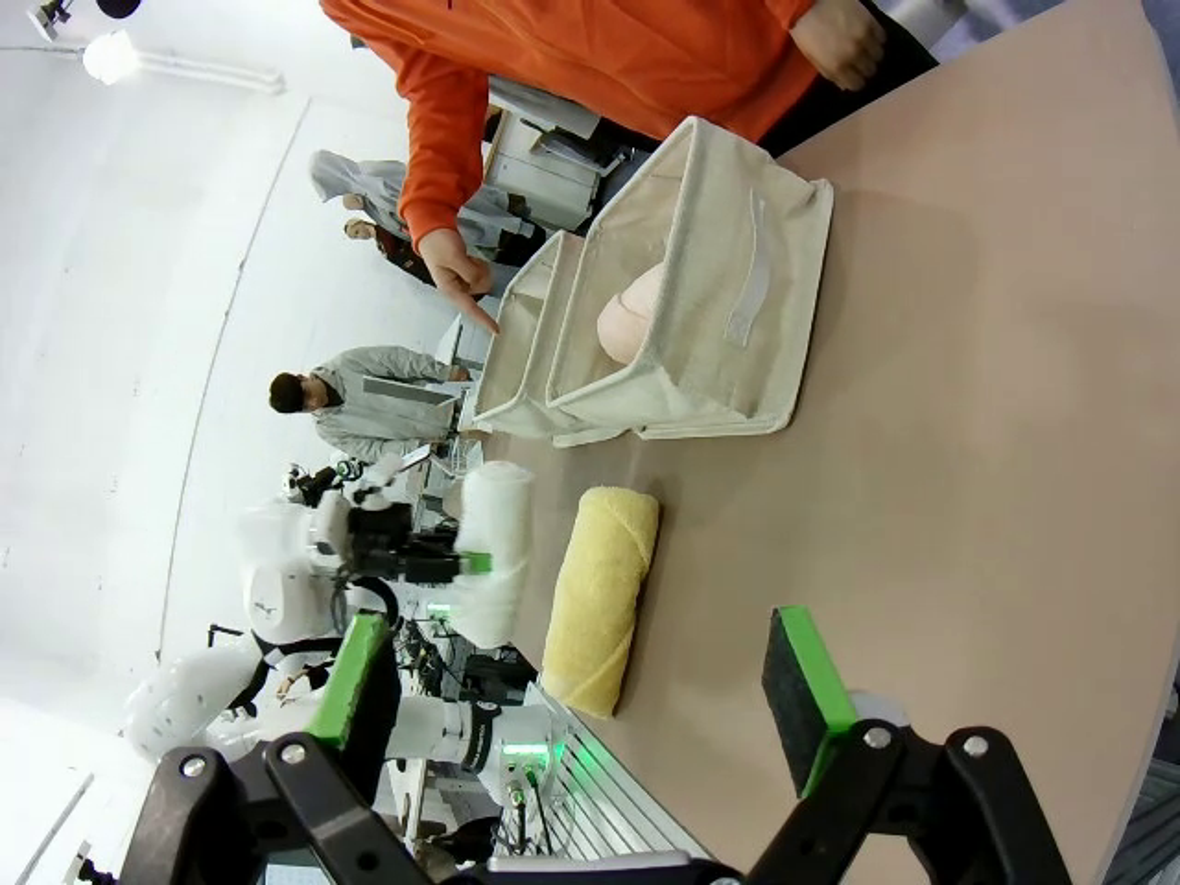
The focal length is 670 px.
I need the width of the yellow towel.
Answer: 7.7cm
How far away from the viewer does the yellow towel sit?
Answer: 61.2cm
Can u tell how long the yellow towel is
Answer: 21.1cm
